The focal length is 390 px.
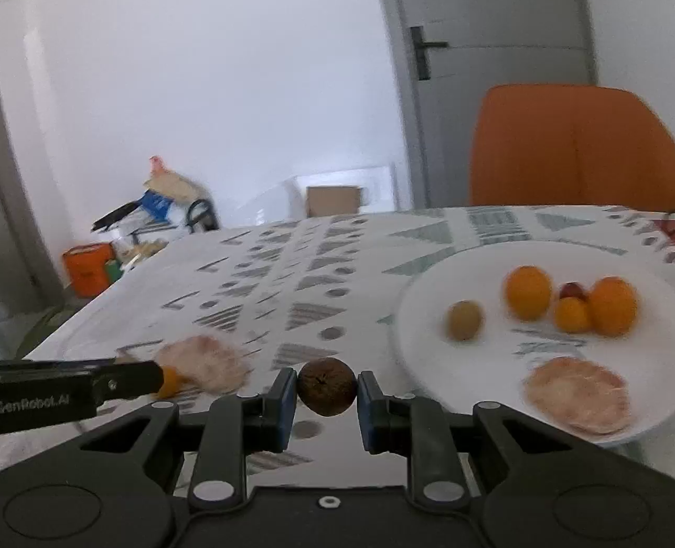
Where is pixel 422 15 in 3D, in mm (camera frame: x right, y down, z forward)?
(354, -1059, 1327)

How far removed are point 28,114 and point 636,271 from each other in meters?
3.009

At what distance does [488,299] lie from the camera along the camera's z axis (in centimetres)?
27.8

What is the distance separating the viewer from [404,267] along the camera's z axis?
1.211 feet

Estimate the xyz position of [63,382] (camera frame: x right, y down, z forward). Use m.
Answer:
(-0.107, 0.042, 0.121)

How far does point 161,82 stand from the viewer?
5.555 ft

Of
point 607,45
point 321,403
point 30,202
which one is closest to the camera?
point 321,403

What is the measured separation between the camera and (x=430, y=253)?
1.267 feet

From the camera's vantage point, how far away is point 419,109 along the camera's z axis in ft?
4.996

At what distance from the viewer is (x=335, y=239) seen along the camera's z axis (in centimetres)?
46.7

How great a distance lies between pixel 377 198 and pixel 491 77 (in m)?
0.745

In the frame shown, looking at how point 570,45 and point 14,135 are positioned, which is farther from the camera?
point 14,135

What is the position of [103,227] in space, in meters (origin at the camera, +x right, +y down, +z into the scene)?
(-1.256, -0.257, 1.832)

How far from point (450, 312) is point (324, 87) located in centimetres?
156.7

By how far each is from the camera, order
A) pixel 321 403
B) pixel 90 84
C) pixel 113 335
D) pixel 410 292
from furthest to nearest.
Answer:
pixel 90 84 → pixel 113 335 → pixel 410 292 → pixel 321 403

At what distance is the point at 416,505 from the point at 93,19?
2.548 metres

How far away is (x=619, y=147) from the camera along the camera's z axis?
1.936ft

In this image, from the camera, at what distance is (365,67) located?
1492 millimetres

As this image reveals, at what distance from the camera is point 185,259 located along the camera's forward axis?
0.513 m

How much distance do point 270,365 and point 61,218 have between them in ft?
9.042

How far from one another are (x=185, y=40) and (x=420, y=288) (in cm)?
191.5

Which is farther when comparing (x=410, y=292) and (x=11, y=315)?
(x=11, y=315)

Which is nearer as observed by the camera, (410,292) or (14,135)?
(410,292)
